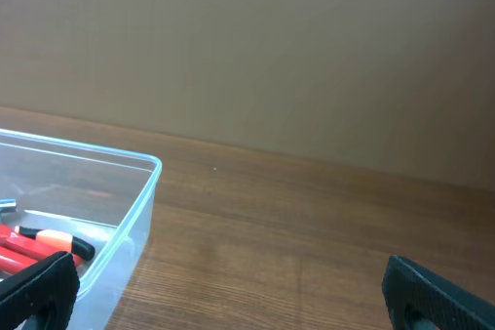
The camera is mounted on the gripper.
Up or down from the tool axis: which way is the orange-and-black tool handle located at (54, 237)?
Down
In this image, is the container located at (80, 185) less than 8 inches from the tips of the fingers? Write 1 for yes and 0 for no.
0
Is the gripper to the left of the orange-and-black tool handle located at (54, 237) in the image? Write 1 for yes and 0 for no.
0
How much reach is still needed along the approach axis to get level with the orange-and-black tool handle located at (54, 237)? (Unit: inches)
About 7.2 inches
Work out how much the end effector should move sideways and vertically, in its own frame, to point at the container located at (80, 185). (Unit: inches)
6.8 inches left / 4.4 inches down
